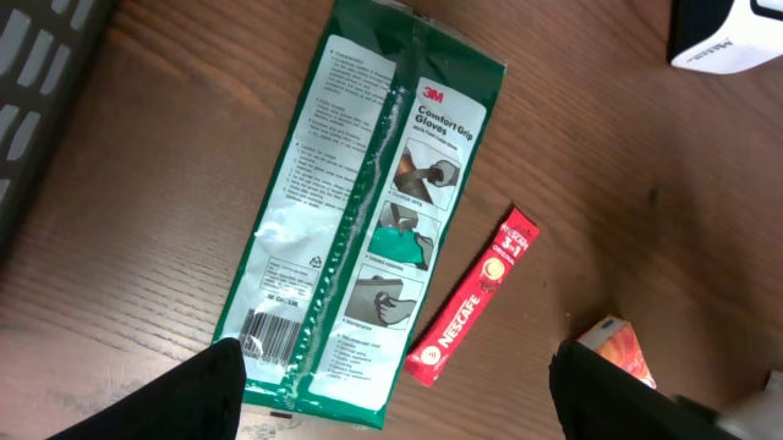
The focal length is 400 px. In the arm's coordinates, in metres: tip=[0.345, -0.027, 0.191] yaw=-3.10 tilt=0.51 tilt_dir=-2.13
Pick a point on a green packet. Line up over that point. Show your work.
Green packet: at (400, 89)
Spot straight below the gripper: (311, 257)
Offset right in the image ≈ 0.062 m
Offset up in the image ≈ 0.119 m
Image right, in the arm's axes = (cos(yaw), sin(yaw)) = (cos(-3.10), sin(-3.10)) = (-0.999, -0.042)
Image up, in the arm's axes = (-sin(yaw), cos(yaw)) = (0.042, -0.999)
Move = offset right · image right + offset up · image up = 0.062 · (-0.999, -0.042) + 0.119 · (0.042, -0.999) = (-0.057, -0.121) m
Target = tip + move = (0.345, -0.027) + (-0.057, -0.121) = (0.288, -0.148) m
Distance to move = √((-0.057)² + (-0.121)²) = 0.134 m
Lined up before moving (within 0.02 m)? 0.134 ≥ 0.02, so no
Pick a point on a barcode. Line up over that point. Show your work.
Barcode: at (270, 331)
Spot straight below the gripper: (311, 257)
Offset right in the image ≈ -0.027 m
Offset up in the image ≈ -0.051 m
Image right, in the arm's axes = (cos(yaw), sin(yaw)) = (cos(-3.10), sin(-3.10)) = (-0.999, -0.042)
Image up, in the arm's axes = (-sin(yaw), cos(yaw)) = (0.042, -0.999)
Move = offset right · image right + offset up · image up = -0.027 · (-0.999, -0.042) + (-0.051) · (0.042, -0.999) = (0.025, 0.052) m
Target = tip + move = (0.345, -0.027) + (0.025, 0.052) = (0.370, 0.025) m
Distance to move = √(0.025² + 0.052²) = 0.058 m
Lined up before moving (within 0.02 m)? 0.058 ≥ 0.02, so no
